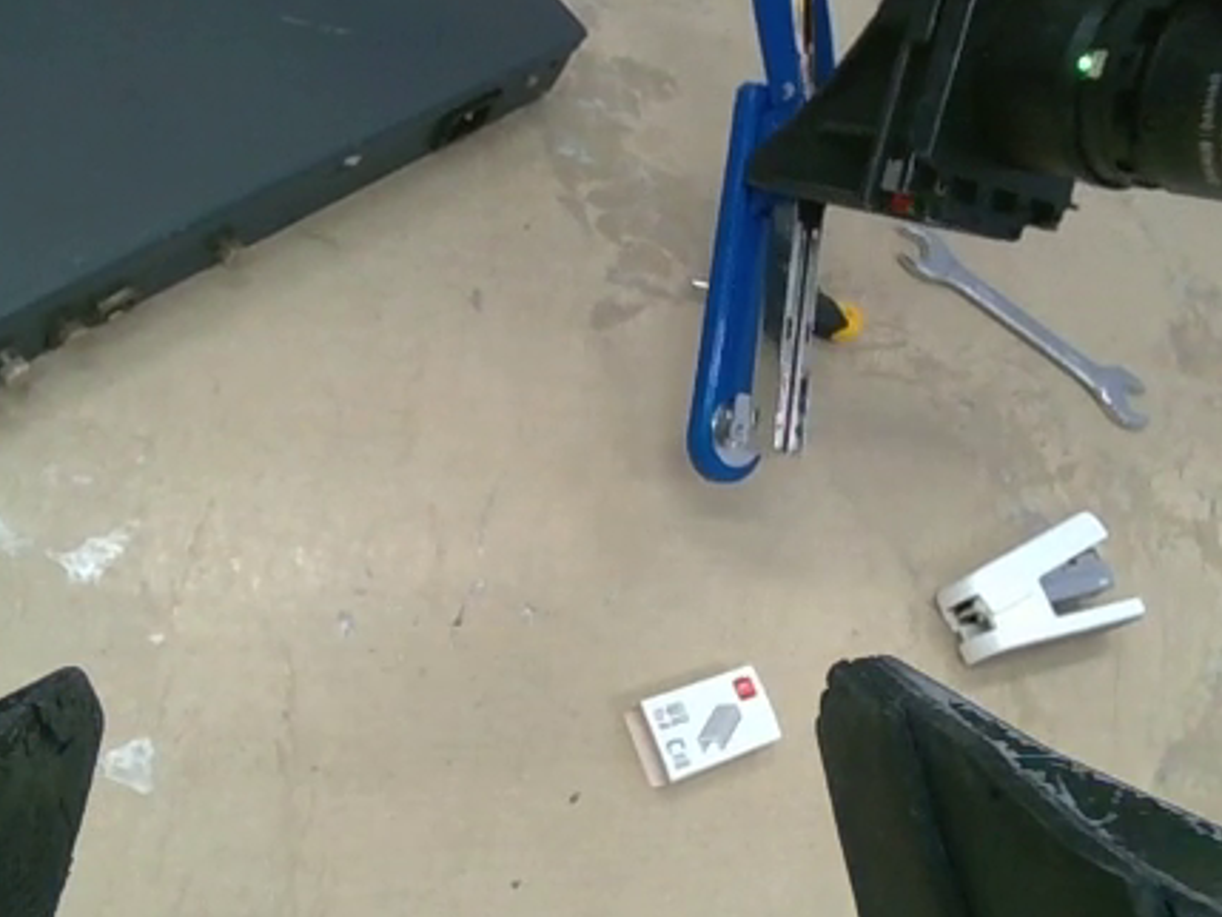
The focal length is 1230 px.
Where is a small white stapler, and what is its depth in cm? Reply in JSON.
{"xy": [1018, 608], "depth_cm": 53.2}
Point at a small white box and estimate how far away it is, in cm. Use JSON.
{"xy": [699, 724], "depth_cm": 45.2}
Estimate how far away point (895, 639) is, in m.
0.530
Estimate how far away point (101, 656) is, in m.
0.389
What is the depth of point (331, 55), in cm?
47.6
